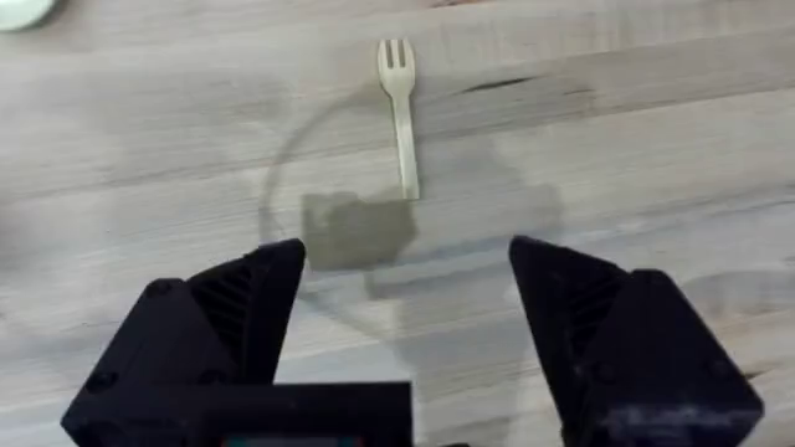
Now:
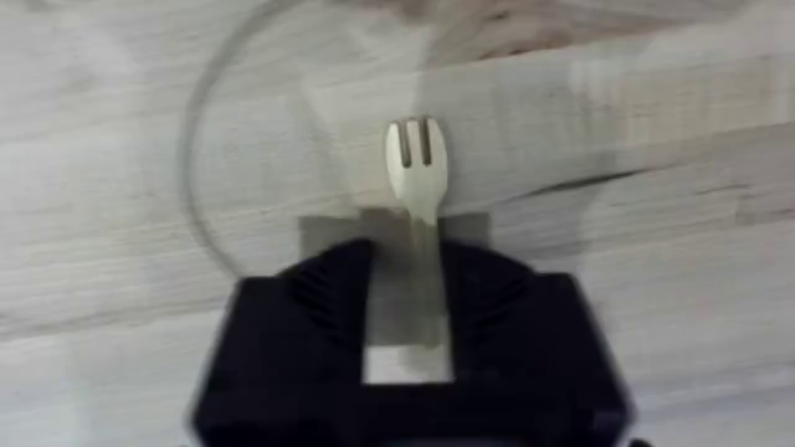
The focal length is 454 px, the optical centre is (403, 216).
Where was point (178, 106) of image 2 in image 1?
[255, 27]
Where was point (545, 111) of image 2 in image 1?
[471, 39]
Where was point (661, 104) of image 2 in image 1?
[537, 38]
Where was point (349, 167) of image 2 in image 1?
[356, 69]
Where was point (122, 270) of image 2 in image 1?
[204, 135]
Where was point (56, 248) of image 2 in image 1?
[163, 119]
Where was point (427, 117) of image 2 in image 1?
[403, 38]
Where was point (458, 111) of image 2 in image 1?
[421, 37]
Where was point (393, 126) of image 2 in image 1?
[382, 42]
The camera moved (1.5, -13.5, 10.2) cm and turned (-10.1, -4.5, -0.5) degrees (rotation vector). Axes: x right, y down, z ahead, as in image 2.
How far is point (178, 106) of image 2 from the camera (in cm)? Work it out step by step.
In image 1: (255, 27)
Lens distortion: small
With the camera's turn undone = (255, 27) rotated by (10.1, 4.5, 0.5) degrees = (284, -71)
Disparity in y = -71 - 106 = -177 px
Pixels from centre = -71 - 216 = -287 px
Depth = (focal length * move down - pixels from centre * move ahead) / disparity = (454 * (-13.5) - (-287) * 10.2) / (-177) = (-6129 - (-2927.4)) / (-177) = -3201.6 / (-177) = 18.1 cm
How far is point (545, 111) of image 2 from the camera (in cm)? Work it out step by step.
In image 1: (471, 39)
Lens distortion: small
With the camera's turn undone = (471, 39) rotated by (10.1, 4.5, 0.5) degrees = (518, -64)
Disparity in y = -64 - 111 = -175 px
Pixels from centre = -64 - 216 = -280 px
Depth = (focal length * move down - pixels from centre * move ahead) / disparity = (454 * (-13.5) - (-280) * 10.2) / (-175) = (-6129 - (-2856)) / (-175) = -3273 / (-175) = 18.7 cm
